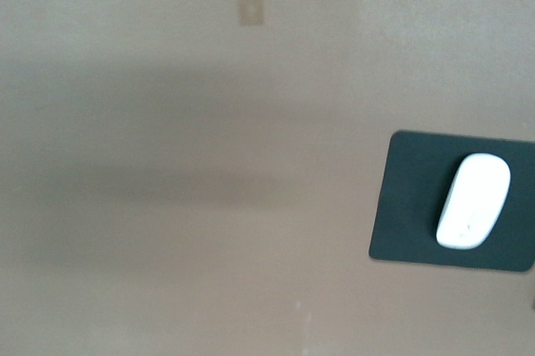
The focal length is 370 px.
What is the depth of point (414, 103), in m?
0.383
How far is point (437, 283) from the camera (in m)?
0.480
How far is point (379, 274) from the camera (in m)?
0.478
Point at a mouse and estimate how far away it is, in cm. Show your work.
Location: (477, 196)
Endpoints: (458, 249), (491, 154)
Size in pixels = sqrt((491 - 458)^2 + (249 - 154)^2) = 101 px
Actual size ≈ 11.3 cm
Depth = focal length * actual size / size in pixels = 370 * 11.3 / 101 = 41.4 cm
